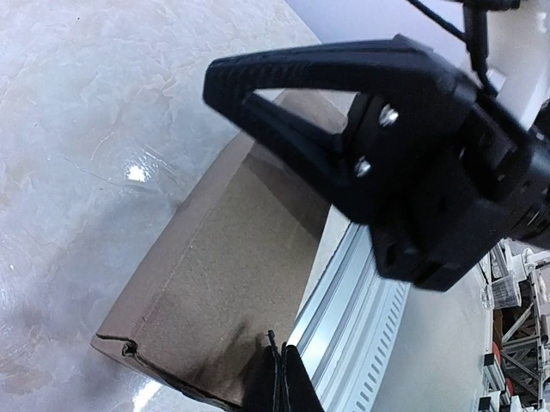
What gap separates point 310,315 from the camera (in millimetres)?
240

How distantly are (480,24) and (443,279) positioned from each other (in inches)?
3.41

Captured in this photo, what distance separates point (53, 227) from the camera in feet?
0.456

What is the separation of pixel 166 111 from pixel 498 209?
0.225m

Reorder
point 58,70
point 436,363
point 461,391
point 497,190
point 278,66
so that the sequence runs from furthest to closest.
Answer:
1. point 461,391
2. point 436,363
3. point 58,70
4. point 278,66
5. point 497,190

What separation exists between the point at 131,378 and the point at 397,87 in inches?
7.23

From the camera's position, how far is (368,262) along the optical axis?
0.320 meters

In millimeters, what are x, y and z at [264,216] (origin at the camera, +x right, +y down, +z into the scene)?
(-5, 4, 117)

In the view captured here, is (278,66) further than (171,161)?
No

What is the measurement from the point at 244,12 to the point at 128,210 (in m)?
0.336

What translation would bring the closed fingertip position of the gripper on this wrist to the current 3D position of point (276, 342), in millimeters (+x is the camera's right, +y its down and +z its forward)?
(-1, -4, 4)

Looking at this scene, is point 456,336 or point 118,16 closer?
point 118,16

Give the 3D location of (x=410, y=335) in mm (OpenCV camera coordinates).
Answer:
(166, 159, 327)

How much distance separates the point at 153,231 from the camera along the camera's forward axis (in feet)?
0.594

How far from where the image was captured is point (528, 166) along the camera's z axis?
0.057 m

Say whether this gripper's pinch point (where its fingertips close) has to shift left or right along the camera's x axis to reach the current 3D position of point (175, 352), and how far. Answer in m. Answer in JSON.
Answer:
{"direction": "left", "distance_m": 0.030}

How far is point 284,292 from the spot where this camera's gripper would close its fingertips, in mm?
24

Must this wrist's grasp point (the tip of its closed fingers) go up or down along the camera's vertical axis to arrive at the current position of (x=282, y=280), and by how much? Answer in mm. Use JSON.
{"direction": "up", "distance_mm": 23}

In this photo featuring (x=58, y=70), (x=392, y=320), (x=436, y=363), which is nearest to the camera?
(x=58, y=70)

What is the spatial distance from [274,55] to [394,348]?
1.055ft

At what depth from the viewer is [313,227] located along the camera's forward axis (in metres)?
0.133

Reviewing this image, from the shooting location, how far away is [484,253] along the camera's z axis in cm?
8.1

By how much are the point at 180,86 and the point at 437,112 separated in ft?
0.723

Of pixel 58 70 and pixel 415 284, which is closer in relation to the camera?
pixel 415 284

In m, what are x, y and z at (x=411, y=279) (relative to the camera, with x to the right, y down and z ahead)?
(0.046, 0.025, 0.094)

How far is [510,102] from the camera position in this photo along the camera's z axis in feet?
0.252

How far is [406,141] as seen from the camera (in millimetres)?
88
